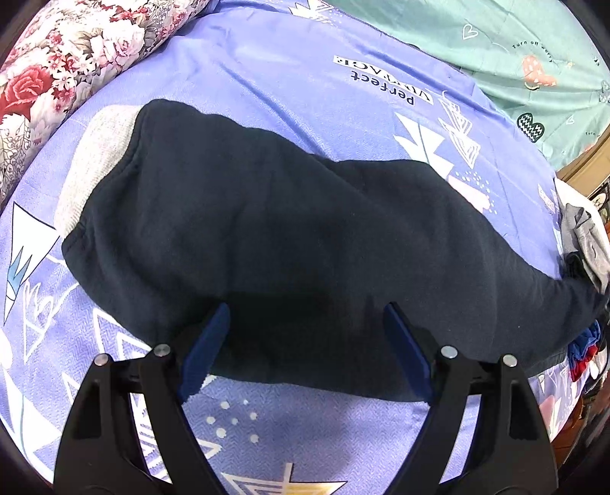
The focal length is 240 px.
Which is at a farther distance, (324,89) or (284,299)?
(324,89)

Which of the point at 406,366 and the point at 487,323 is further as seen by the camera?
the point at 487,323

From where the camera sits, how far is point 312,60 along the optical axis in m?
0.251

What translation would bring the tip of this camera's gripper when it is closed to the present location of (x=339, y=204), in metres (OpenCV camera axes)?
(0.021, -0.057, 0.003)

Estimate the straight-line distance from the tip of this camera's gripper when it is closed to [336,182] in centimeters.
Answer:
7.5

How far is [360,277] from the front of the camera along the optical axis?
12.5 centimetres

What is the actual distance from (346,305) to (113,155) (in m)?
0.162

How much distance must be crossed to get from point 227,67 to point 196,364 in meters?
0.294

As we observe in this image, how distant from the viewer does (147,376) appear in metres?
0.054

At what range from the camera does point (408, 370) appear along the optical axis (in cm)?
7.7

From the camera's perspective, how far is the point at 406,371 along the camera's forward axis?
0.254ft

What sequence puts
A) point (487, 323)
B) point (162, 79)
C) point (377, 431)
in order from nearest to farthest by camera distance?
1. point (377, 431)
2. point (487, 323)
3. point (162, 79)

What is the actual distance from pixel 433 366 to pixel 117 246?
0.506 feet

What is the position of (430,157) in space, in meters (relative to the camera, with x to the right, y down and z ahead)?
(0.157, -0.105, 0.247)

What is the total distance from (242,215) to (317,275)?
5.0 cm

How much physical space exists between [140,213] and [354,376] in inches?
5.80

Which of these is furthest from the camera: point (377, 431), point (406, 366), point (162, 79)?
point (162, 79)

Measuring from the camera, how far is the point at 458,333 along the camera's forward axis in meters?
0.127

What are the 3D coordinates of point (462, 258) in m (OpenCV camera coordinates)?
(0.114, 0.012, 0.141)

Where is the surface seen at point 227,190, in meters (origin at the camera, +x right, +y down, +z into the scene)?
(-0.041, -0.028, 0.120)

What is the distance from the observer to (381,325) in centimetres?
12.1

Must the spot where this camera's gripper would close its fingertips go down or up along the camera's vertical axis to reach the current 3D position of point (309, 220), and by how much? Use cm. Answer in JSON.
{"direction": "up", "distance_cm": 4.7}

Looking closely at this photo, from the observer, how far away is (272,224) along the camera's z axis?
12.4cm

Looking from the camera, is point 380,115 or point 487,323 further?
point 380,115

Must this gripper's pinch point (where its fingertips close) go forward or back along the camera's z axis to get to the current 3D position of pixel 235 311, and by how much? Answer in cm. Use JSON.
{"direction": "back", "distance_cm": 2.1}

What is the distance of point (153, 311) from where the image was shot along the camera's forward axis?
0.097 meters
